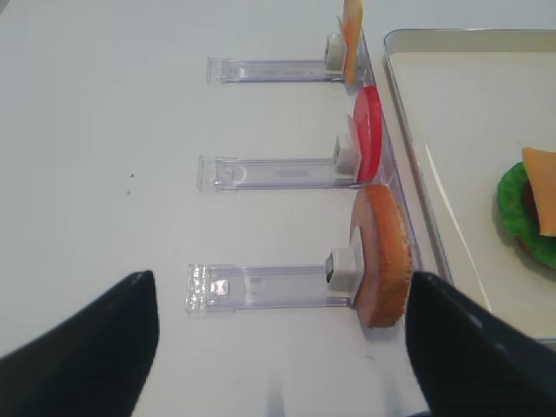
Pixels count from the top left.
What is the depth gap between the gripper fingertips and the tray at (473, 90), along the approach direction only? No need to be exact. Reply in plain English.

The gripper's remaining advance to be level with the tray at (473, 90) is 0.37 meters.

What is the depth gap between the gripper fingertips and the pale yellow-orange cheese slice at (539, 162), along the approach direction only? No need to be exact. Reply in plain English.

The gripper's remaining advance to be level with the pale yellow-orange cheese slice at (539, 162) is 0.23 meters.

Estimate how far the pale yellow-orange cheese slice at (539, 162) sits to the left or right of the gripper tips. No need to be exact. Reply in plain English.

The side-to-side move that centers the gripper on the pale yellow-orange cheese slice at (539, 162) is 0.21 meters right.

The tray at (473, 90): left or right of the hand? Reply in plain English.

In this image, the tray at (473, 90) sits on the gripper's right.

